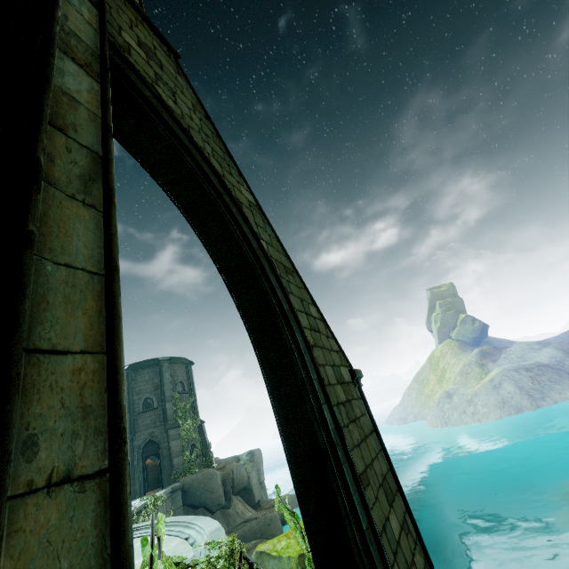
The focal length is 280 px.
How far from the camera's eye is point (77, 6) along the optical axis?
289 cm

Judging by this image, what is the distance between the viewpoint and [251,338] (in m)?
4.45

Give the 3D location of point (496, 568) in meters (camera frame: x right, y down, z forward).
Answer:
(16.22, 21.73, 21.77)

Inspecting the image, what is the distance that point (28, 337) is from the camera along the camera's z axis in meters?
1.22

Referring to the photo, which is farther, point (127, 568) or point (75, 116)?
point (75, 116)

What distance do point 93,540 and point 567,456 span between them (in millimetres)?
37202

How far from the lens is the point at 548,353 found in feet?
126

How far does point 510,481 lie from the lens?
1006 inches

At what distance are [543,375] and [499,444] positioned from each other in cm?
1142

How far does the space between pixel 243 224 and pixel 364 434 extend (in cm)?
385

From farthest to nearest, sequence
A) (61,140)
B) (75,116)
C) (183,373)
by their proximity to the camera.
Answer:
1. (183,373)
2. (75,116)
3. (61,140)

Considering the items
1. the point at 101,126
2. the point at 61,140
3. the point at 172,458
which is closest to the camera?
the point at 61,140

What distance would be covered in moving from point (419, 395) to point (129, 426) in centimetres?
5757

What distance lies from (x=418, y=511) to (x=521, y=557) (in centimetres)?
1199

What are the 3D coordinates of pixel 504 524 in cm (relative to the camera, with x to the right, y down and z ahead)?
(1778, 1943, 2298)

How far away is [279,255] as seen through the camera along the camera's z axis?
509 cm

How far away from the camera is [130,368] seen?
2453 centimetres

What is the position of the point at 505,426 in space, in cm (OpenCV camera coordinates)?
(2406, 1544, 3098)

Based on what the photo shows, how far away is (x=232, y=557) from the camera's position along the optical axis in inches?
130

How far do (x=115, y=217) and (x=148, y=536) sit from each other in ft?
25.9

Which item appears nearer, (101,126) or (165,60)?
(101,126)

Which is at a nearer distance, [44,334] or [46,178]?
[44,334]

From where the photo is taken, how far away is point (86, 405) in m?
1.29
